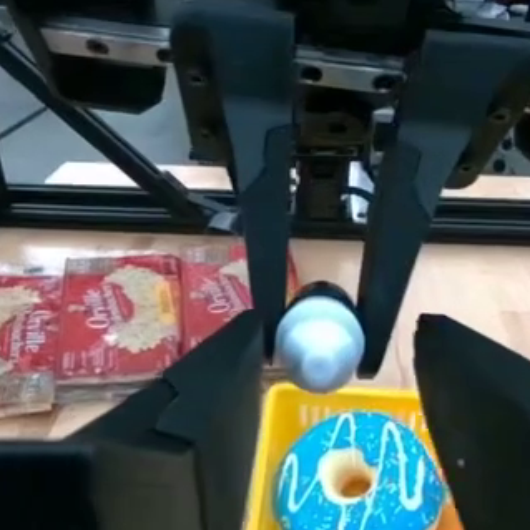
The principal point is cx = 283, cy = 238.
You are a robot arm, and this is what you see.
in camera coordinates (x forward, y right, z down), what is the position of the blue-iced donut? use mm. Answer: (254, 35, 116)
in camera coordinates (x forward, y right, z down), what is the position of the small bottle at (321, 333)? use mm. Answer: (100, 7, 18)
